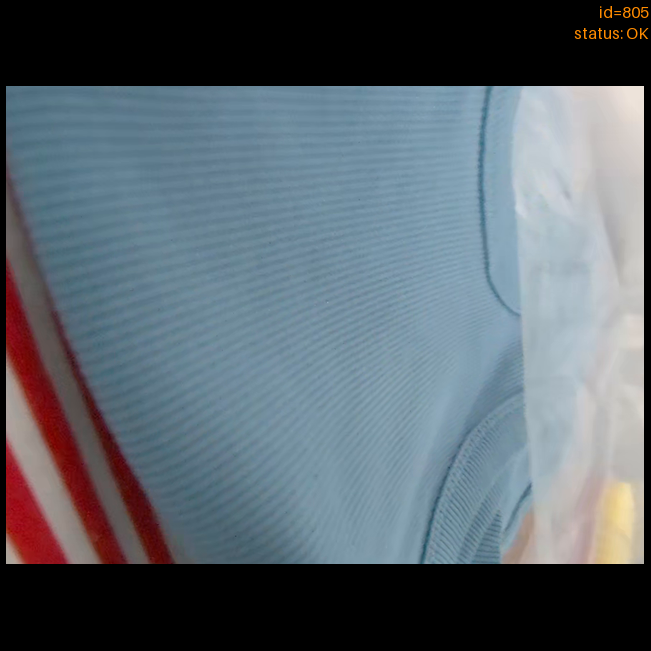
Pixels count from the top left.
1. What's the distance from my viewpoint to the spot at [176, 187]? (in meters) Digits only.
0.077
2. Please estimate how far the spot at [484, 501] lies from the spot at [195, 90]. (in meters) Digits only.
0.154
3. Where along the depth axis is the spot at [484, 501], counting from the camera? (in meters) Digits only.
0.171
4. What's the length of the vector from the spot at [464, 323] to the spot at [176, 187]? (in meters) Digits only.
0.111
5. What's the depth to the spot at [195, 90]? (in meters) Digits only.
0.078
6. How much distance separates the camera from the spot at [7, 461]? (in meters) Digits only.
0.074
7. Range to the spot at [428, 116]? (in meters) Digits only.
0.129
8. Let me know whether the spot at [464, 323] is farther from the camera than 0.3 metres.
No.
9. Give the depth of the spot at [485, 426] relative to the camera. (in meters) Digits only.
0.178
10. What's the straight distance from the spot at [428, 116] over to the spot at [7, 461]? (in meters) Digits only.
0.116
